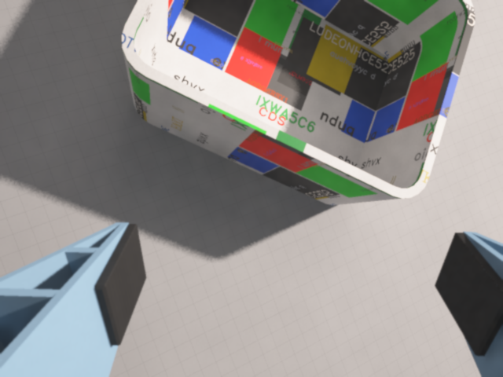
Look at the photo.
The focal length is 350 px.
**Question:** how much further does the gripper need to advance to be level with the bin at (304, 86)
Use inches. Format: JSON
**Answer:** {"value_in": 6.7}

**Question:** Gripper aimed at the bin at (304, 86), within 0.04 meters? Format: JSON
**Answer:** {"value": true}

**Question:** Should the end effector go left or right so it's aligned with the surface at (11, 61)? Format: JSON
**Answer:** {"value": "left"}

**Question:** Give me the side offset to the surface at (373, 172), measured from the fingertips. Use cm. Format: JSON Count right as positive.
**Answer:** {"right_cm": 6.2}

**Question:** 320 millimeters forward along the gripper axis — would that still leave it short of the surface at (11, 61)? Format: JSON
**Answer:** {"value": false}

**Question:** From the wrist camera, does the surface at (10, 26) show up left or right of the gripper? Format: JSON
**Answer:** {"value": "left"}

